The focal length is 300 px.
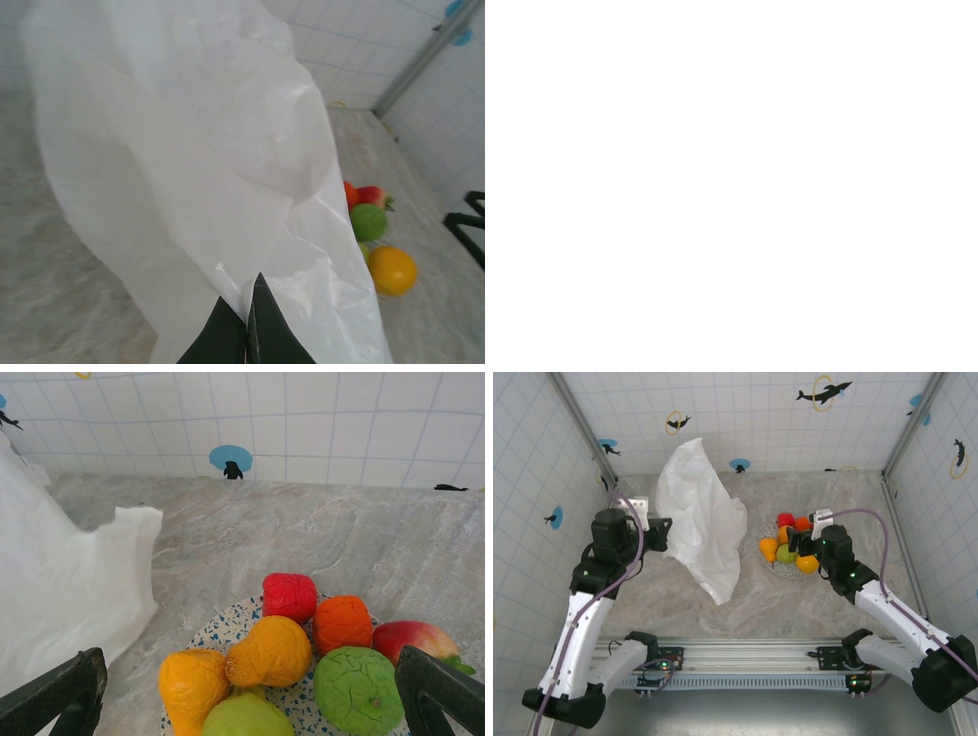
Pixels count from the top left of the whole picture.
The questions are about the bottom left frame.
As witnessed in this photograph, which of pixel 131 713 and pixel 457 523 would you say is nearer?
pixel 131 713

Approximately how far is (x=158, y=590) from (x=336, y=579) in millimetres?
240

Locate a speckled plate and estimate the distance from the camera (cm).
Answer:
(216, 630), 34.4 cm

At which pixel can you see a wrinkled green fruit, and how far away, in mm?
[356, 689], 219 mm

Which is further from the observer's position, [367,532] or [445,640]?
[367,532]

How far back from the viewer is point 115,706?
12.08 inches

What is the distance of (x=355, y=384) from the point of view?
1.409ft

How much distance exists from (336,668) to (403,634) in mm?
74

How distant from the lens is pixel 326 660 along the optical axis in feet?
0.823

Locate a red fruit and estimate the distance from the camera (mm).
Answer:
[288, 595], 303 mm

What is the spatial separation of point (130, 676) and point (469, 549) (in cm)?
45.2

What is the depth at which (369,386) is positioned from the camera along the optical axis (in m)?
0.427

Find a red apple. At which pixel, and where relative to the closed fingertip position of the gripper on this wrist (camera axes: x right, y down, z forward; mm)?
(412,639), offset (140, 37, 155)

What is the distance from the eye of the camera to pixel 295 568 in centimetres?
40.4

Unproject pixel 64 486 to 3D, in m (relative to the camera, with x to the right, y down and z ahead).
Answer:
(-0.402, -0.152, 0.654)

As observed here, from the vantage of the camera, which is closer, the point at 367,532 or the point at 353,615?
the point at 353,615

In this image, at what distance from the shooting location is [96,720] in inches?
3.53

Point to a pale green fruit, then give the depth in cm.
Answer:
(244, 714), 22.2 cm

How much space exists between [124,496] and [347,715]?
542 mm

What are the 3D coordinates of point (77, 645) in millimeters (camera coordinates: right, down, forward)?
(-193, 105, 338)

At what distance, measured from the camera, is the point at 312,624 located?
1.001 ft

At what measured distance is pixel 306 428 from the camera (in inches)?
19.53
